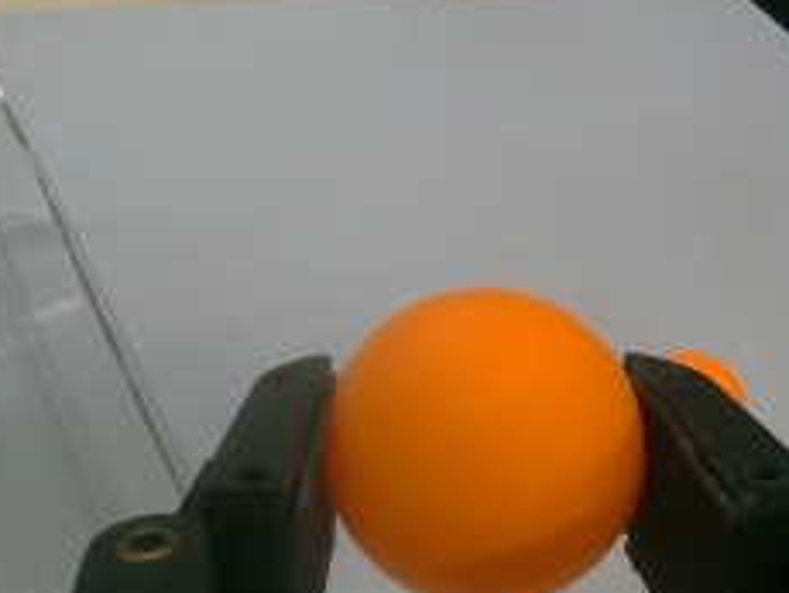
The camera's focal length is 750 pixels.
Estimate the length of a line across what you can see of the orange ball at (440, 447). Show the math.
Real span ≈ 3.7 cm
Edge pixels: (327, 447), (643, 447)
Apparent span = 643 − 327 = 316 px
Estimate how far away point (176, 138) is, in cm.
29.2
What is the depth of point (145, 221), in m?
0.26
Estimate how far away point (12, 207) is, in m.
0.25
